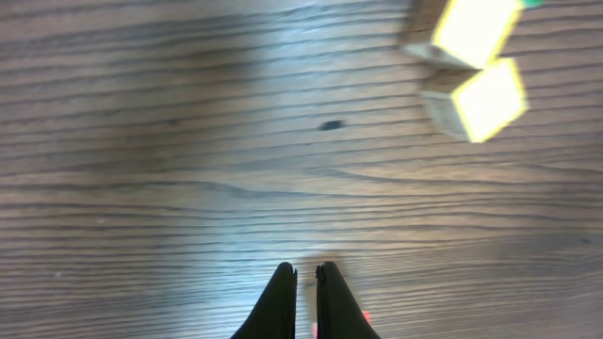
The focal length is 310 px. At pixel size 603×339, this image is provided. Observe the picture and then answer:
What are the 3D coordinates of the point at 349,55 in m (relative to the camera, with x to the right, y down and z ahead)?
(0.023, -0.058, 0.152)

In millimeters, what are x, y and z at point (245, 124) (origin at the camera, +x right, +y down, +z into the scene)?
(-29, -23, 153)

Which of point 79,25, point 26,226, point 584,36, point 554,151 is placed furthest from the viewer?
point 554,151

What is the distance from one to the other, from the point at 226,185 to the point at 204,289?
66 mm

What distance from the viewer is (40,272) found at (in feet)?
0.511

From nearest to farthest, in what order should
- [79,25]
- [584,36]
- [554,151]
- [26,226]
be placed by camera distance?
[79,25] → [26,226] → [584,36] → [554,151]

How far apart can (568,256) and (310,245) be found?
0.201 meters

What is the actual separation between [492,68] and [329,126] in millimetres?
79

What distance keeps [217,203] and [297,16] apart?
0.101 metres

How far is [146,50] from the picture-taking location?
13.5 cm

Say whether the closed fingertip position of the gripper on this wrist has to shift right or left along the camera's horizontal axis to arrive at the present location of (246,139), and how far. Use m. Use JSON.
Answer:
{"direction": "left", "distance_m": 0.028}

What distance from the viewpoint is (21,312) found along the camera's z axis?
160mm

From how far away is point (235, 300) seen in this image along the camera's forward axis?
0.601ft

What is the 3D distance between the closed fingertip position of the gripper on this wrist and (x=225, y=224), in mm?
83

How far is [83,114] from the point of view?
0.138m

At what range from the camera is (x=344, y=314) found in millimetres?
64

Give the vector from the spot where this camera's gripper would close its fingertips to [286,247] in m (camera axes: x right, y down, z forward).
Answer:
(-0.008, 0.011, 0.083)

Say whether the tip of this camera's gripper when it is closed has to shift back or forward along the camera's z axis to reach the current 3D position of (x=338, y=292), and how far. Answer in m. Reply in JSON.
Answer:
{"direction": "back", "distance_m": 0.022}

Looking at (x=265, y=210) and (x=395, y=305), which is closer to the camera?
(x=265, y=210)

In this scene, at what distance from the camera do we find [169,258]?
167 mm

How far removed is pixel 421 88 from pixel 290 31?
0.074 metres

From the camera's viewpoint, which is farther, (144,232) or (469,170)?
(469,170)

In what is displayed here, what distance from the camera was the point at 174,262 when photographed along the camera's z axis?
0.168 metres

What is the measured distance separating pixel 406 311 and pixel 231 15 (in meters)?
0.212

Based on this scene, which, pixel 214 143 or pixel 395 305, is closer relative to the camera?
pixel 214 143

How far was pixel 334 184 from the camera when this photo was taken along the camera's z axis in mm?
172

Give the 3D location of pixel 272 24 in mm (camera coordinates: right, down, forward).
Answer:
(-14, -68, 141)
